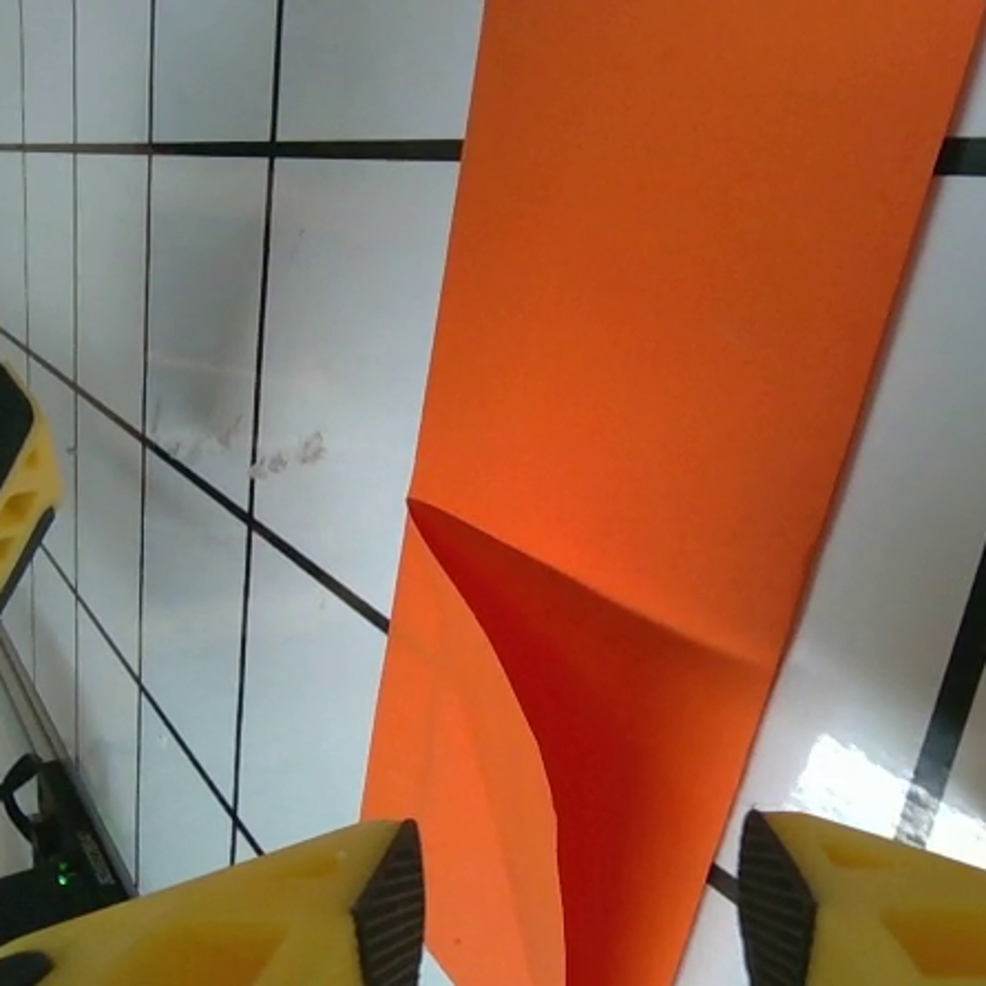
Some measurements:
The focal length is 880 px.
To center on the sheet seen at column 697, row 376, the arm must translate right.
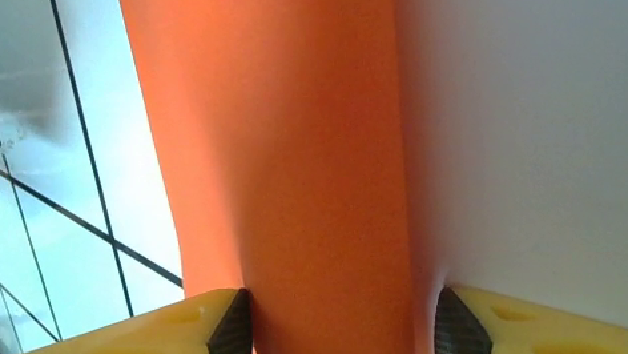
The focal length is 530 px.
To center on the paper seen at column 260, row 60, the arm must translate left.
